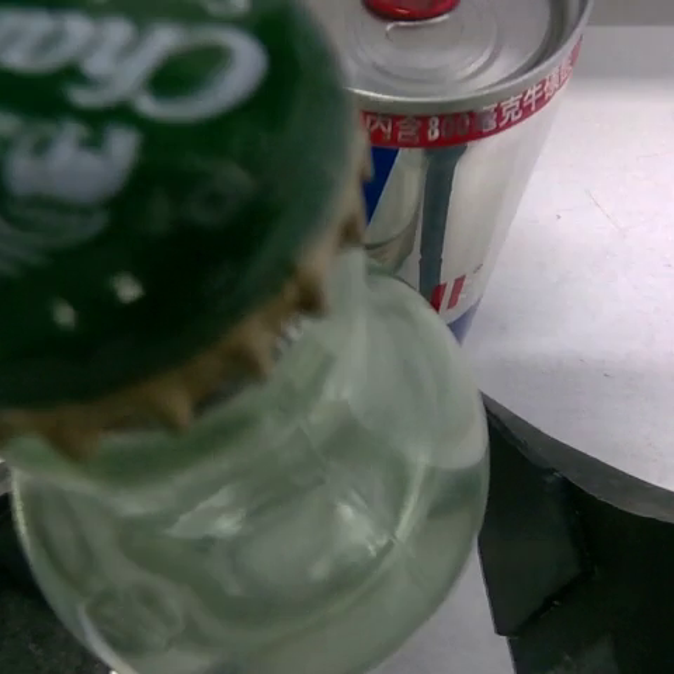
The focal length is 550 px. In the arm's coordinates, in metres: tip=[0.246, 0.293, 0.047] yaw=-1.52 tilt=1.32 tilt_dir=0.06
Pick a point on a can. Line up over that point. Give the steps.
Can: pixel (458, 80)
Spot straight below the gripper: (329, 441)
Gap right in the image ≈ 0.028 m
Gap up in the image ≈ 0.015 m
Image right, in the arm's axes = (cos(yaw), sin(yaw)) = (cos(-1.52), sin(-1.52)) = (0.051, -0.999)
Image up, in the arm's axes = (-sin(yaw), cos(yaw)) = (0.999, 0.051)
Move = gap right × image right + gap up × image up = 0.028 × (0.051, -0.999) + 0.015 × (0.999, 0.051) = (0.016, -0.027) m
New position = tip + move = (0.246, 0.293) + (0.016, -0.027) = (0.262, 0.266) m
Length of the move = √(0.016² + (-0.027)²) = 0.031 m
Lined up before moving (within 0.02 m)? 0.031 ≥ 0.02, so no
